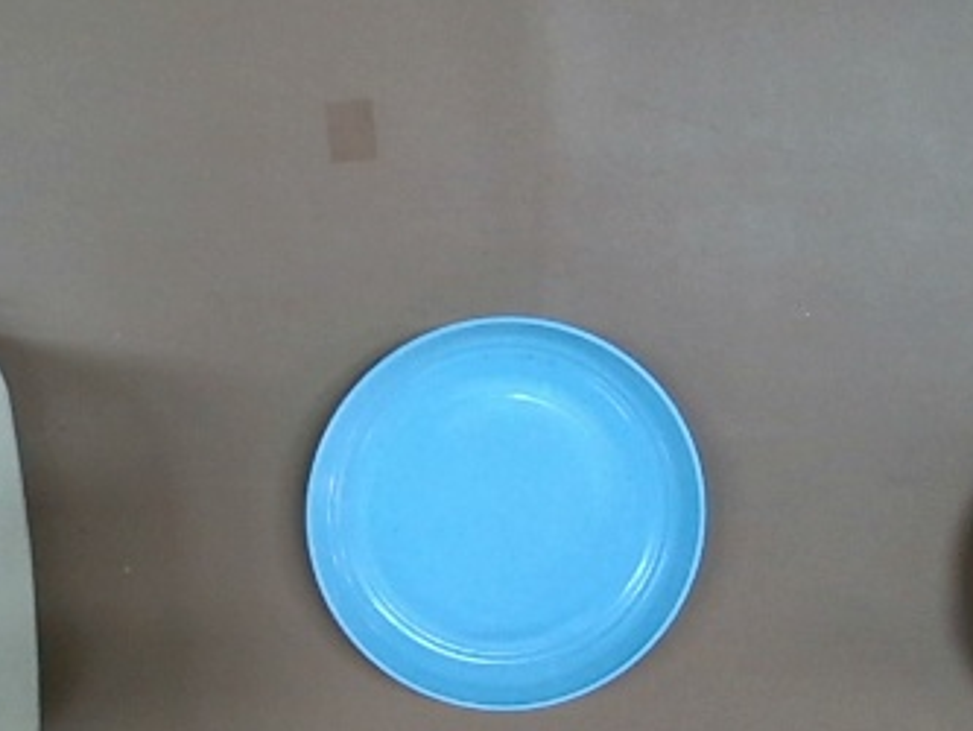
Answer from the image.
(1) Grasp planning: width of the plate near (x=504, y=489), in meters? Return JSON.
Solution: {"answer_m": 0.200}
